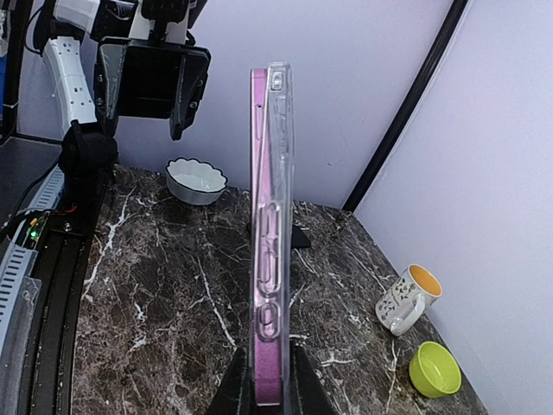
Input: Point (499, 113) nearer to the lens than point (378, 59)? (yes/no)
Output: Yes.
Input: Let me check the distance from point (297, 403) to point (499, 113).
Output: The direct distance between point (297, 403) and point (499, 113) works out to 30.9 inches.
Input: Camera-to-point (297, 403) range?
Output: Point (297, 403) sits 2.4 inches from the camera.
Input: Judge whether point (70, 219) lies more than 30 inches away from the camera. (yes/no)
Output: No.
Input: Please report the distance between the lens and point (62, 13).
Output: From the viewpoint of this photo, point (62, 13) is 12.8 inches away.
